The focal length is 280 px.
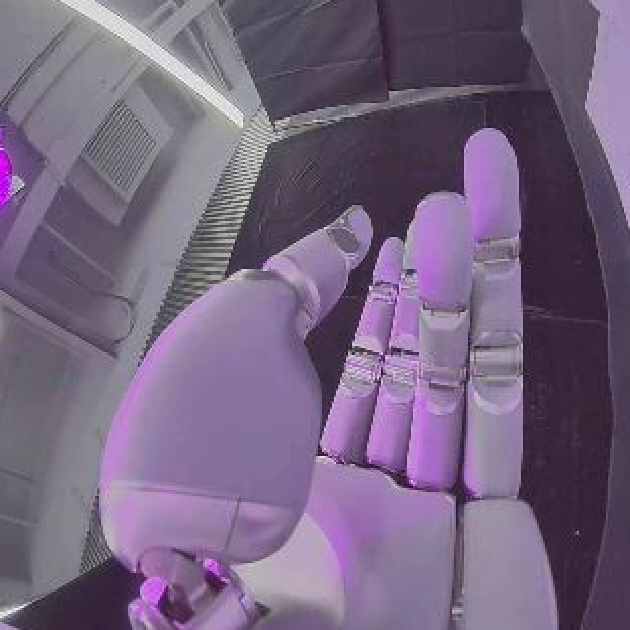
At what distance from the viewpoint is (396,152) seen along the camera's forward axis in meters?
0.928

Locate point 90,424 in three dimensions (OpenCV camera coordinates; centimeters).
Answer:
(-125.7, 50.4, 118.9)

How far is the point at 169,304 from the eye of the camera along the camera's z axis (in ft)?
4.053

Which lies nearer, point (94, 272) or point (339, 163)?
point (339, 163)

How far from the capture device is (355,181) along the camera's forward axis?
3.160ft

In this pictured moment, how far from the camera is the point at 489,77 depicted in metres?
0.809

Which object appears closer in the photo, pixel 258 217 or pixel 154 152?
pixel 258 217

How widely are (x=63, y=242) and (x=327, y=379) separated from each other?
1612mm

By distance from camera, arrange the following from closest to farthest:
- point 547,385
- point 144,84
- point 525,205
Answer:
1. point 547,385
2. point 525,205
3. point 144,84

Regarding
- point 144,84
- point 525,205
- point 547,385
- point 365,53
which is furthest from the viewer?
point 144,84

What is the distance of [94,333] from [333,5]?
1748 mm

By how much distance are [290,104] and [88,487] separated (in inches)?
74.70

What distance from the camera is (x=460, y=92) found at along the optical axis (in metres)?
0.896

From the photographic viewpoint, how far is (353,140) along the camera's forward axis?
3.464ft

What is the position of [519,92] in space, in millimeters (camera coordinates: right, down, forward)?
(810, -692, 764)

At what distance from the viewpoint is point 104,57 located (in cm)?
109.7

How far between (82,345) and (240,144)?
4.398 ft

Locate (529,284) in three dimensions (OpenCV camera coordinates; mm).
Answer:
(576, -61, 605)

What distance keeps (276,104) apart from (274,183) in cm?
38.4

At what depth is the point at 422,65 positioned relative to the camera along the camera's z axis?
0.884 m

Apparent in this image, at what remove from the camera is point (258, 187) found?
1.234 metres

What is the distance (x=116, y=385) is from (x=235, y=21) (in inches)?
60.06

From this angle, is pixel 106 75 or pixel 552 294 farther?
pixel 106 75
